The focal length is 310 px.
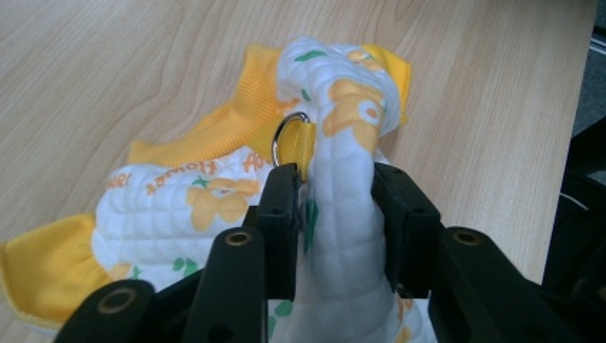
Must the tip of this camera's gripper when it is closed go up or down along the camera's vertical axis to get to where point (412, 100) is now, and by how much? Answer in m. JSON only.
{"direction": "up", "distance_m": 0.053}

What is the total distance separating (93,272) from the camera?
0.419ft

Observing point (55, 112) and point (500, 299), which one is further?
point (55, 112)

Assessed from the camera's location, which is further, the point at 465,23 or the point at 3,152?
the point at 465,23

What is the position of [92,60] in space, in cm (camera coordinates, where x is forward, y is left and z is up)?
(19.1, 13.1, 6.9)

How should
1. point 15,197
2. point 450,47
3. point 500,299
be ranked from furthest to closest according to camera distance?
point 450,47 > point 15,197 > point 500,299

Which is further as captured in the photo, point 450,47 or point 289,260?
point 450,47

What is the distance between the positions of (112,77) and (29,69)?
1.94 inches

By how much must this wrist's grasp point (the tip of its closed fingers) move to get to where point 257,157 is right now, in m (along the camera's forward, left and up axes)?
(0.046, 0.033, 0.015)

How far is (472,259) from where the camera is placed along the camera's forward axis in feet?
0.209

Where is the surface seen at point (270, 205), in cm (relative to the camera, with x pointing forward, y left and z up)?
(8.0, 0.8, -0.9)

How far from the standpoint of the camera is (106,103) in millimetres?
184

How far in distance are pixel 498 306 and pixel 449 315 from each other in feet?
0.056

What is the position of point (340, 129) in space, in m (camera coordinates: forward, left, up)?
(0.102, -0.012, 0.014)

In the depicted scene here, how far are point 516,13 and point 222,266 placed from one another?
268 mm

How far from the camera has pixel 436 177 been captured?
0.606 feet

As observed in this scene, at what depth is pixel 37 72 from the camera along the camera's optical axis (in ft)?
0.613

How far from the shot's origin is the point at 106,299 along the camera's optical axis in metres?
0.056

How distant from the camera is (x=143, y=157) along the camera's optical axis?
0.170 meters

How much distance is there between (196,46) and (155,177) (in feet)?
0.333

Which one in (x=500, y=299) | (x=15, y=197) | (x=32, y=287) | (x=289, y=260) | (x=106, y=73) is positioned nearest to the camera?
(x=500, y=299)

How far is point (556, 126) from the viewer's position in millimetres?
199

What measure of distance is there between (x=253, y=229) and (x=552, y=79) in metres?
0.238

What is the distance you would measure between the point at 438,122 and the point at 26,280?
213 millimetres

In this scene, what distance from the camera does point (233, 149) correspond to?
0.552 feet

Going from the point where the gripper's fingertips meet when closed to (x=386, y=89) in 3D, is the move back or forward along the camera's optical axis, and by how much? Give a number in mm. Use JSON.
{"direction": "forward", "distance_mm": 31}

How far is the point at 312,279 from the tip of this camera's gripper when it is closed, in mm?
33
